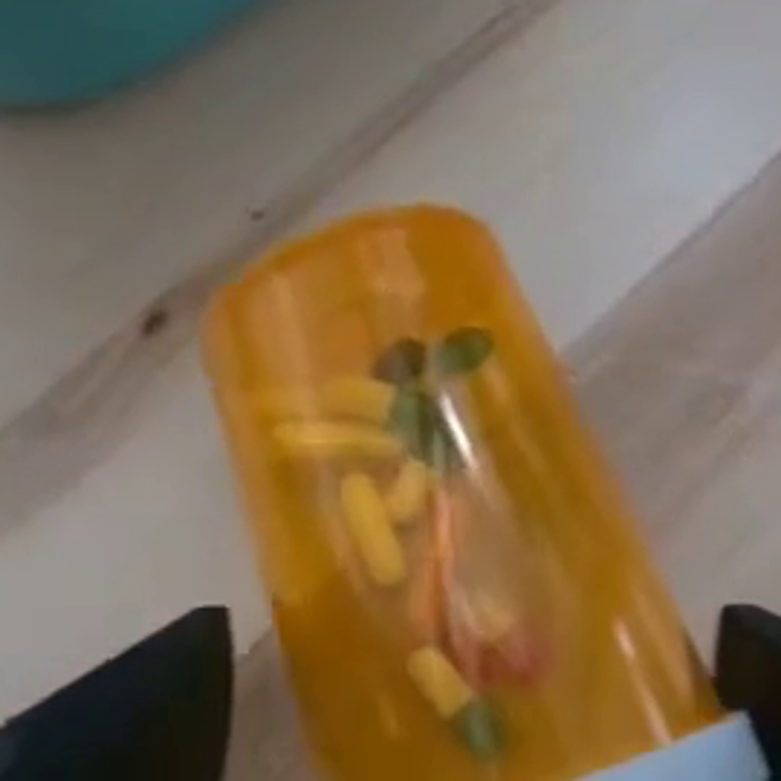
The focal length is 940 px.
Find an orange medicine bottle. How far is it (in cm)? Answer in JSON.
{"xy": [525, 739], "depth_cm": 8.3}
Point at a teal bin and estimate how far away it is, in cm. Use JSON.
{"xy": [18, 33], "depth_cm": 12.2}
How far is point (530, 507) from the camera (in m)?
0.09
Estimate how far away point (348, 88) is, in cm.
14.5
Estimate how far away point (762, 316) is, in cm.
13.6
